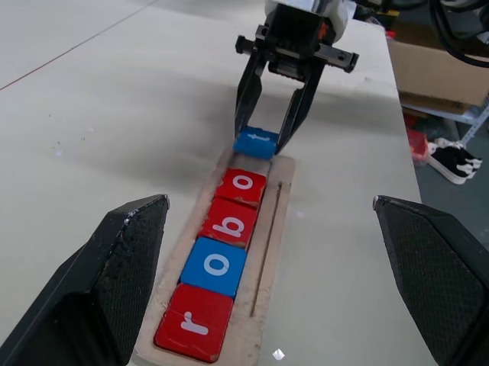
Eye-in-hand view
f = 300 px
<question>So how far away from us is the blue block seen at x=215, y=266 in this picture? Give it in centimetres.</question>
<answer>The blue block seen at x=215, y=266 sits about 17.0 cm away.</answer>
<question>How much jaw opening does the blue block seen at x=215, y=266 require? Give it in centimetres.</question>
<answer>Somewhere near 3.1 cm.</answer>
